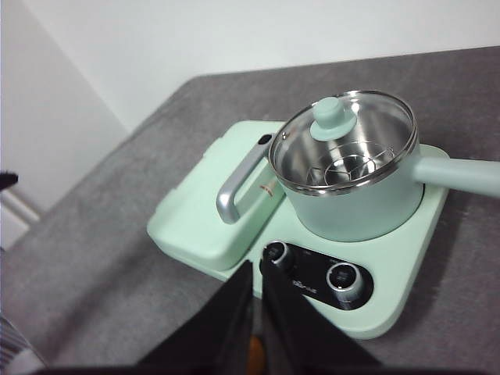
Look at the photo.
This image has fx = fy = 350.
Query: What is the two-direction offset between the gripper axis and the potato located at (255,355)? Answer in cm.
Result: left 0.1cm, down 23.0cm
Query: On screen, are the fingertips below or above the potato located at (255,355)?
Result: above
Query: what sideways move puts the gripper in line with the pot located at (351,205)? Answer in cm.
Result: right 9.3cm
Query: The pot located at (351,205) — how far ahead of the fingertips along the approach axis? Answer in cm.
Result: 21.2cm
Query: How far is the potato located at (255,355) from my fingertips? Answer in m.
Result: 0.292m
